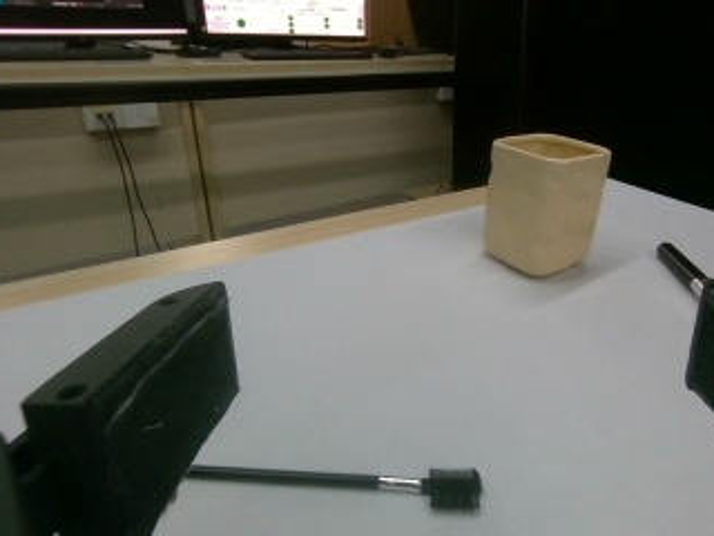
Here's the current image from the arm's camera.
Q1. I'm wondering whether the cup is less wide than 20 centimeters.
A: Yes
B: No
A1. A

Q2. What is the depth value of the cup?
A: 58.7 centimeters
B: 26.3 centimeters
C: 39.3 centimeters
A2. C

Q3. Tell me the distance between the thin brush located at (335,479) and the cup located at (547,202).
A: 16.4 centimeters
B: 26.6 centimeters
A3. B

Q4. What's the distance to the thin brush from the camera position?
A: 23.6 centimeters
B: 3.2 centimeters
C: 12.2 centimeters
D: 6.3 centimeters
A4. A

